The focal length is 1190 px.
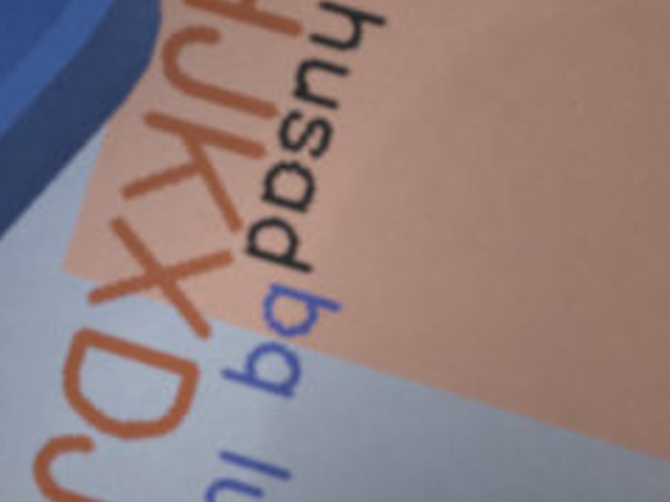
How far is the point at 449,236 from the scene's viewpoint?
21.5 centimetres

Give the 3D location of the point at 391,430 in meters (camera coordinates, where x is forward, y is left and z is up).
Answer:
(0.214, -0.009, -0.031)

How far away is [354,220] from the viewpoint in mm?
214

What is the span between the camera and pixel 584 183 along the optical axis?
0.217 metres

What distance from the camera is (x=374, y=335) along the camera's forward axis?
0.214m

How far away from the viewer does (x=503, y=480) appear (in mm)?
215

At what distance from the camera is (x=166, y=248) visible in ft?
0.695

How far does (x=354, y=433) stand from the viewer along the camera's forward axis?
21.3 centimetres

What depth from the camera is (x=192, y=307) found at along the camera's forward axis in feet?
0.695

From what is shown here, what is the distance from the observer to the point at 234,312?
0.697 ft

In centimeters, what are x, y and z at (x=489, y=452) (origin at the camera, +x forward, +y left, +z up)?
(21.5, -2.6, -3.5)
